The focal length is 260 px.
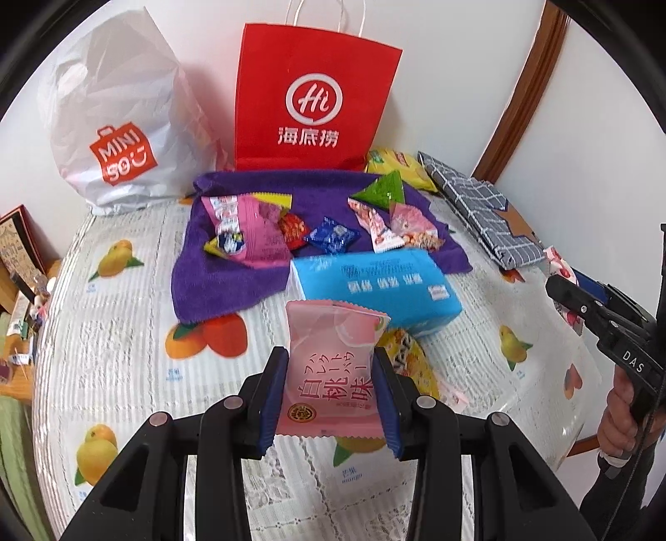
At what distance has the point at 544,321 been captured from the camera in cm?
33.1

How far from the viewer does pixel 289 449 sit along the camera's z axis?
0.566 ft

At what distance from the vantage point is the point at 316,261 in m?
0.224

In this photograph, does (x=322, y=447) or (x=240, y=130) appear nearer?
(x=322, y=447)

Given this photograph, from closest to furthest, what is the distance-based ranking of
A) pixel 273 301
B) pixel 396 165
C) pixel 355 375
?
1. pixel 355 375
2. pixel 273 301
3. pixel 396 165

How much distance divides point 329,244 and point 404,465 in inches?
9.86

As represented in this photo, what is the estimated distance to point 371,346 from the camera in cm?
11.1

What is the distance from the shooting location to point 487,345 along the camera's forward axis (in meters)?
0.278

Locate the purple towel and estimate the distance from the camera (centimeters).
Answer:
(217,283), 21.9 centimeters

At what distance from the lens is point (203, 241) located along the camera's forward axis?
0.785 ft

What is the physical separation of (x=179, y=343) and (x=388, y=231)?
0.905 feet

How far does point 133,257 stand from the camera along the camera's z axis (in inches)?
9.94

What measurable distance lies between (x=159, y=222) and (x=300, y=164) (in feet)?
0.784

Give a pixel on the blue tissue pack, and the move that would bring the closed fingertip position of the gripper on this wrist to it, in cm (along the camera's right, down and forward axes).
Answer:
(375, 287), offset (4.0, -3.6, 8.7)

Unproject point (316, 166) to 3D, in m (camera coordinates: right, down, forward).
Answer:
(-0.019, -0.205, 0.391)

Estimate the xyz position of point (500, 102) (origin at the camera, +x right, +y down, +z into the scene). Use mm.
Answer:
(468, -508, 431)

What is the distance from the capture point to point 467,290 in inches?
13.06

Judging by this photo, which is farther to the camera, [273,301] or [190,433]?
[273,301]

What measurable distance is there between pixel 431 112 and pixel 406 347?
0.554 metres
